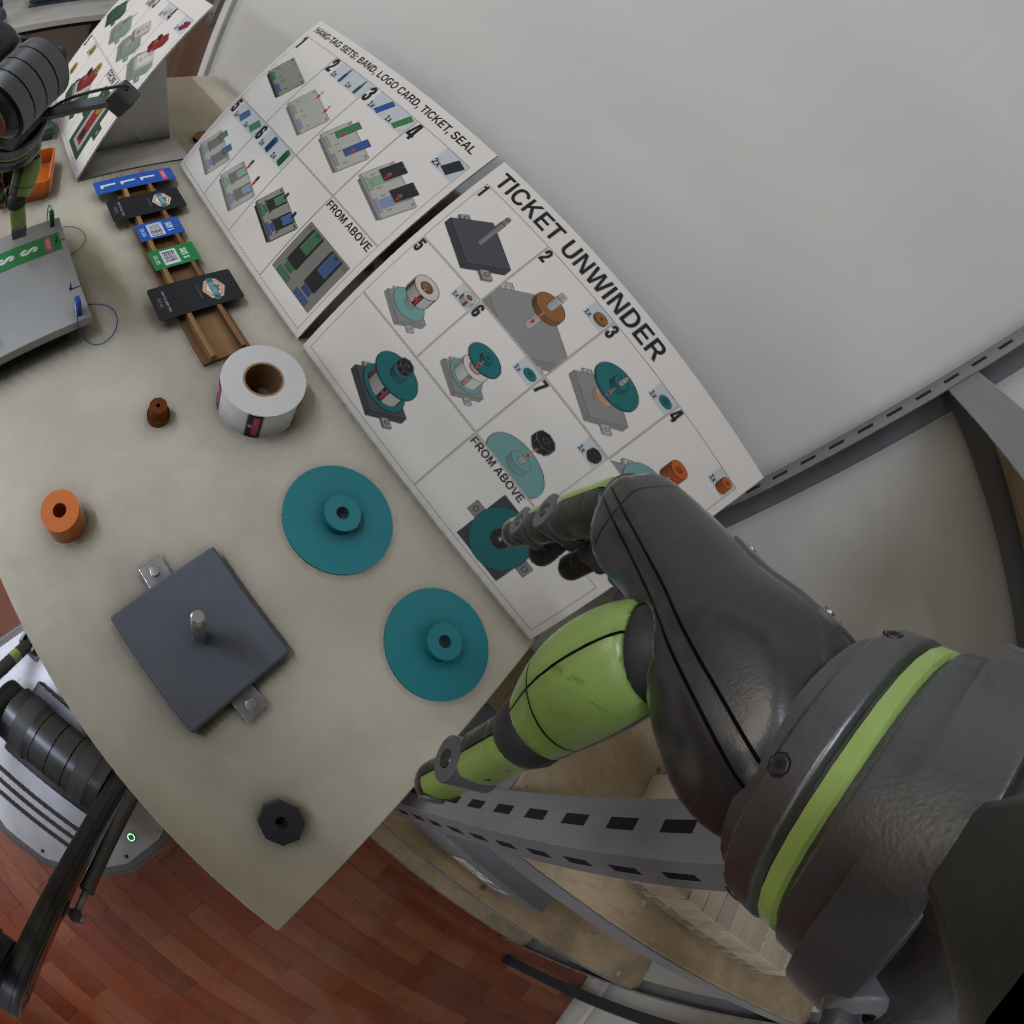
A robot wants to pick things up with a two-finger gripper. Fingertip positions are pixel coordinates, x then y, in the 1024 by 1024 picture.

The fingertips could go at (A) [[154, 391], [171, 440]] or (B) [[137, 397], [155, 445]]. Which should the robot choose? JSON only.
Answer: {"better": "A", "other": "slips"}

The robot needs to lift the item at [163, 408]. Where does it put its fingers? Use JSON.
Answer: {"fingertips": [[136, 418], [180, 415]]}

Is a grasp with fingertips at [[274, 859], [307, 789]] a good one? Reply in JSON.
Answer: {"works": true}

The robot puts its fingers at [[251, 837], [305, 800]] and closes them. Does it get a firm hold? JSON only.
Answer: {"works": true}

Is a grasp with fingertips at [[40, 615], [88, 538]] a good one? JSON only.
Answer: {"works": false, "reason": "slips"}

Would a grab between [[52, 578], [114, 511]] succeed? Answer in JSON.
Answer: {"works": false, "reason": "slips"}

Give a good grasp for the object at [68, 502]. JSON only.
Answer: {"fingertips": [[40, 539], [90, 502]]}

